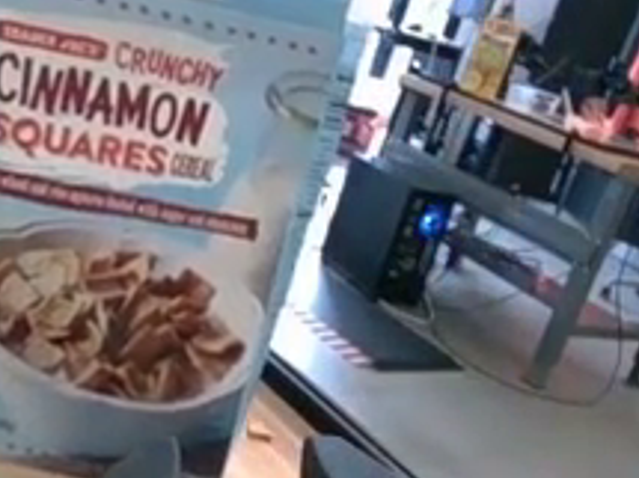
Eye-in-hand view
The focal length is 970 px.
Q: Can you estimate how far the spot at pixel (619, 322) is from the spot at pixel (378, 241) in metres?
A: ~0.98 meters
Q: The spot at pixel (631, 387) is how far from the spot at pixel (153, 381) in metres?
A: ~3.56 meters
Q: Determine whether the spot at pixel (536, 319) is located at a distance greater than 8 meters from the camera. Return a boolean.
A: false
